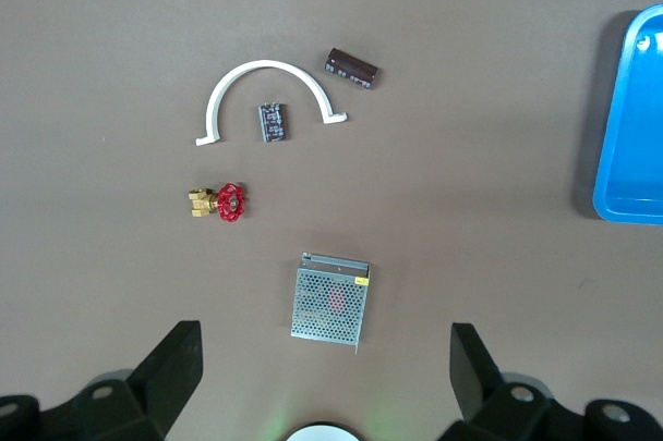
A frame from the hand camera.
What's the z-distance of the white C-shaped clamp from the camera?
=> In camera coordinates, the white C-shaped clamp has a depth of 0.551 m.
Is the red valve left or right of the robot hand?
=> With respect to the fingers, the red valve is located on the left.
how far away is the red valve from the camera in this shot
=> From where the picture was taken, the red valve is about 0.566 m away.
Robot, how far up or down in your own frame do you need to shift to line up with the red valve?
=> The tool-frame vertical offset from the gripper line to the red valve comes out to 0.012 m up.
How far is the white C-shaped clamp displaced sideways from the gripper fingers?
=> The side offset from the fingertips to the white C-shaped clamp works out to 0.174 m to the left.
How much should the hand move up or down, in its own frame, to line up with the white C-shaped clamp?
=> Seen from the wrist camera, the white C-shaped clamp sits off the gripper axis vertically, at 0.092 m up.
